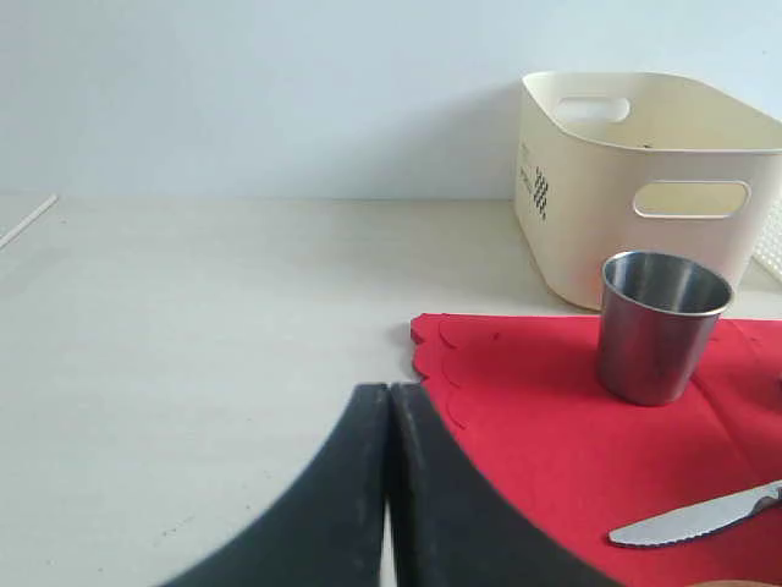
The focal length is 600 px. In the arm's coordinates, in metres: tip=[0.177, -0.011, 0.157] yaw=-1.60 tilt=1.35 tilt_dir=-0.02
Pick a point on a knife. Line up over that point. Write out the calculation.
Knife: pixel (697, 517)
Spot straight below the gripper: below the image
Error right in the image ≈ 0.156 m
Error up in the image ≈ 0.109 m
Image right, in the arm's axes = (cos(yaw), sin(yaw)) = (cos(-1.60), sin(-1.60)) = (-0.029, -1.000)
Image up, in the arm's axes = (-sin(yaw), cos(yaw)) = (1.000, -0.029)
Move = error right · image right + error up · image up = 0.156 · (-0.029, -1.000) + 0.109 · (1.000, -0.029) = (0.104, -0.159) m
Goal = tip + move = (0.177, -0.011) + (0.104, -0.159) = (0.281, -0.170) m
Length of the move = √(0.104² + (-0.159)²) = 0.190 m
Already lined up (within 0.02 m)? 0.190 ≥ 0.02, so no
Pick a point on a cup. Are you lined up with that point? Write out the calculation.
Cup: pixel (657, 325)
Spot straight below the gripper: below the image
Error right in the image ≈ 0.156 m
Error up in the image ≈ 0.199 m
Image right, in the arm's axes = (cos(yaw), sin(yaw)) = (cos(-1.60), sin(-1.60)) = (-0.029, -1.000)
Image up, in the arm's axes = (-sin(yaw), cos(yaw)) = (1.000, -0.029)
Move = error right · image right + error up · image up = 0.156 · (-0.029, -1.000) + 0.199 · (1.000, -0.029) = (0.194, -0.162) m
Goal = tip + move = (0.177, -0.011) + (0.194, -0.162) = (0.371, -0.173) m
Length of the move = √(0.194² + (-0.162)²) = 0.253 m
Lined up (within 0.02 m)? 0.253 ≥ 0.02, so no
